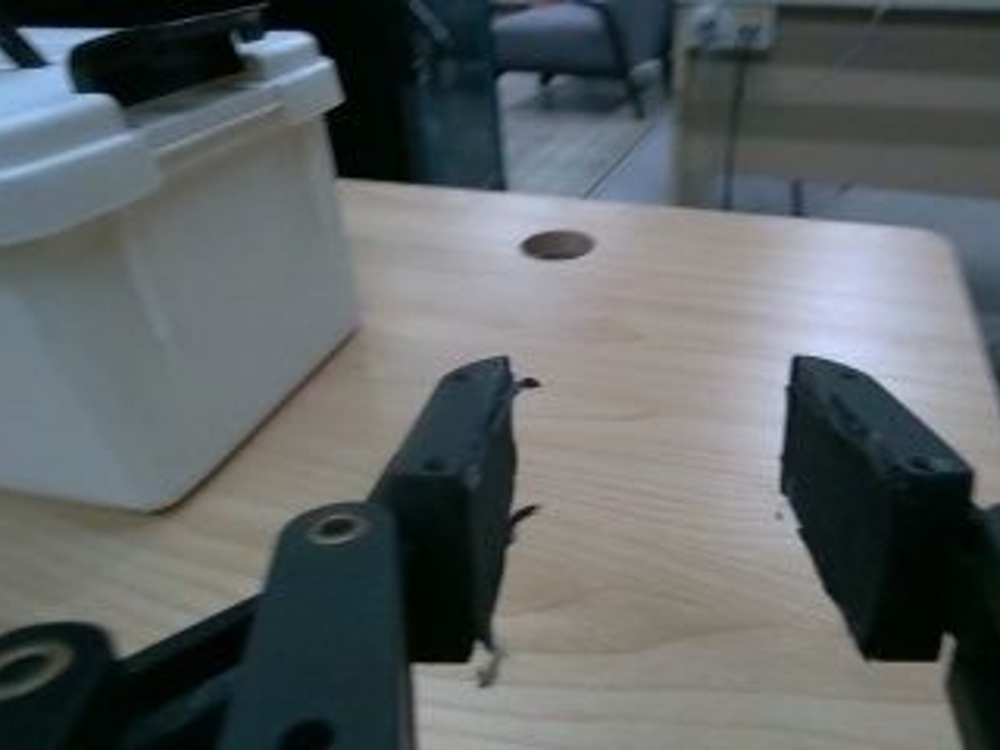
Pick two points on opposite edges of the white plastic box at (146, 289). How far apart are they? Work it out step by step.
Actual size ≈ 14.0 cm
Endpoints: (146, 104), (146, 507)
Apparent size = 507 - 104 = 403 px
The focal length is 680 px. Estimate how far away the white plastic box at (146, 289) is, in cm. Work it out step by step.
Depth = focal length × actual size / apparent size = 680 × 14.0 / 403 = 23.6 cm
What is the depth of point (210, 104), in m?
0.235
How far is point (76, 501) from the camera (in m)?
0.263
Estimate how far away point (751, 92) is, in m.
1.423
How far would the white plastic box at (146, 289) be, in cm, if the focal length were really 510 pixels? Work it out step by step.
Depth = focal length × actual size / apparent size = 510 × 14.0 / 403 = 17.7 cm
